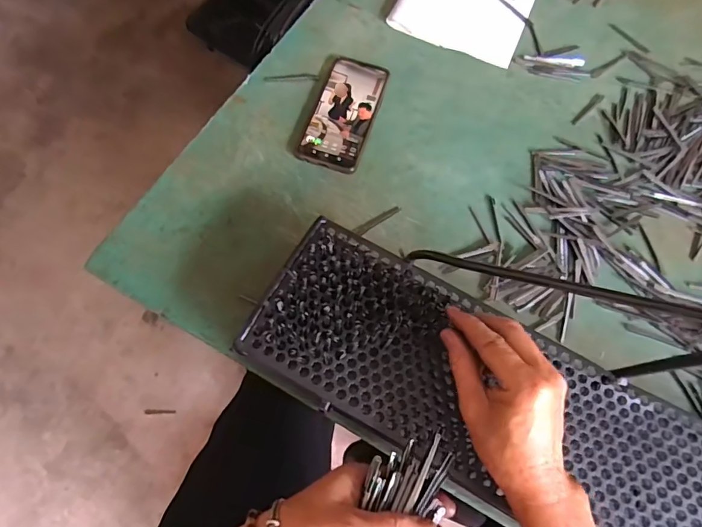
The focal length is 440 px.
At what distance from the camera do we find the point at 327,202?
49.9 cm

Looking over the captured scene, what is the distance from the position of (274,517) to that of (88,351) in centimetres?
90.6

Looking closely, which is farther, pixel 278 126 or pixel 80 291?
pixel 80 291

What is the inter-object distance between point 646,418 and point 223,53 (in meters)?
1.42

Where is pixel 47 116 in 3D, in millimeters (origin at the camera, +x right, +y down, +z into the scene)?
(-884, -429, 1277)

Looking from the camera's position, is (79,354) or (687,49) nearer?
(687,49)

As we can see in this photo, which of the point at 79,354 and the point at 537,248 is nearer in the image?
the point at 537,248

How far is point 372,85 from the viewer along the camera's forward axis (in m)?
0.56

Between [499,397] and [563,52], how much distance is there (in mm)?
537

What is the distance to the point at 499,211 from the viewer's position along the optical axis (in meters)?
0.51

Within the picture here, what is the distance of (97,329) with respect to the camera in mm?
1037

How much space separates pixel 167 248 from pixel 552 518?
41.3 cm

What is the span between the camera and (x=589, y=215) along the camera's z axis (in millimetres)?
499

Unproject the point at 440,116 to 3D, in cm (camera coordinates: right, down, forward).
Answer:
(11.2, -18.4, 54.9)

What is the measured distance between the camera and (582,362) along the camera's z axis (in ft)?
1.24

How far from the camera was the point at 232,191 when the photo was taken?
1.644ft

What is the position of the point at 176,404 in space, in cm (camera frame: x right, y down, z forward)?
(-39.7, 32.2, 100.2)

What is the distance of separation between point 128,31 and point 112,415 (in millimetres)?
1157

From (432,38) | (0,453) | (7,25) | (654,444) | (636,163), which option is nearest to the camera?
(654,444)

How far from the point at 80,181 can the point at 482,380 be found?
1.33m

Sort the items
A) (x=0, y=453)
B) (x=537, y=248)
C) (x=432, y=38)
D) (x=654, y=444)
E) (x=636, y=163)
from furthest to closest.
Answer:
(x=0, y=453) > (x=432, y=38) > (x=636, y=163) > (x=537, y=248) > (x=654, y=444)

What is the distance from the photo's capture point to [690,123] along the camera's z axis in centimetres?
56.4

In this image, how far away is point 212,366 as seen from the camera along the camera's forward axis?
1043mm
